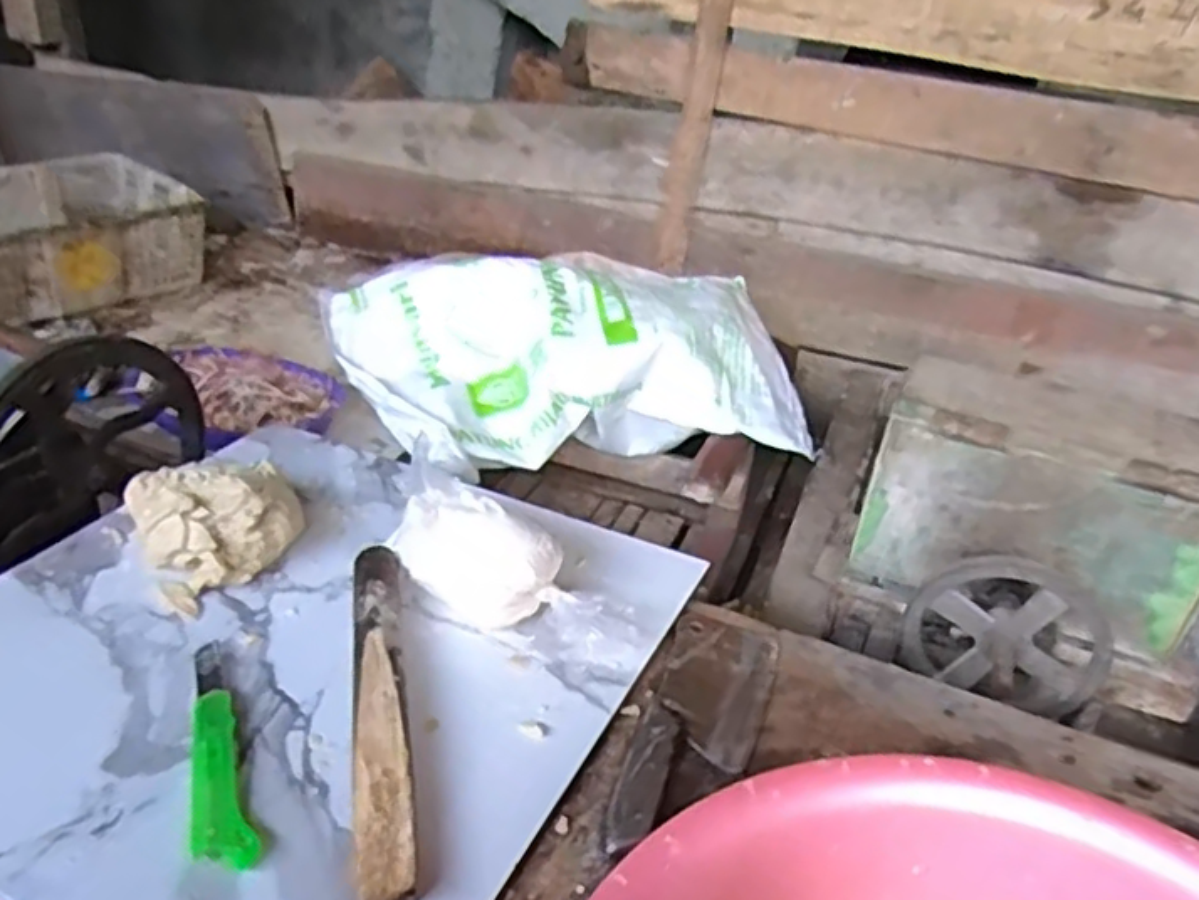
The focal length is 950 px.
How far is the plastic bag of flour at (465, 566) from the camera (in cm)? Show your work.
Edge pixels: (404, 512), (549, 599)
Real span ≈ 13.6 cm
Span in the image = sqrt((549 - 404)^2 + (599 - 512)^2) = 169 px
Distance from the camera = focal length * real span / span in the image = 950 * 13.6 / 169 = 76.4 cm
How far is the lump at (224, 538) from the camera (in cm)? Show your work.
Edge pixels: (128, 513), (305, 515)
Real span ≈ 14.8 cm
Span in the image = sqrt((305 - 128)^2 + (515 - 513)^2) = 177 px
Distance from the camera = focal length * real span / span in the image = 950 * 14.8 / 177 = 79.4 cm
